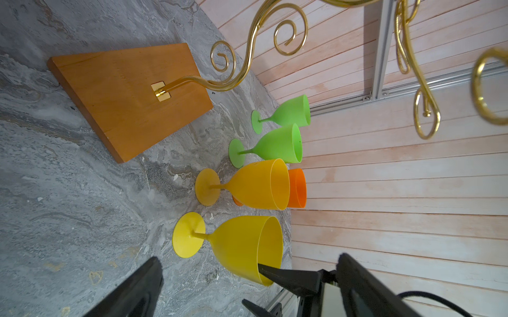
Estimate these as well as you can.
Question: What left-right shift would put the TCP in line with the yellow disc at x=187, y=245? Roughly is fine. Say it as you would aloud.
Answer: left four inches

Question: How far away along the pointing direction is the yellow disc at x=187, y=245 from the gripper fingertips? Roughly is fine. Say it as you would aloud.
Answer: six inches

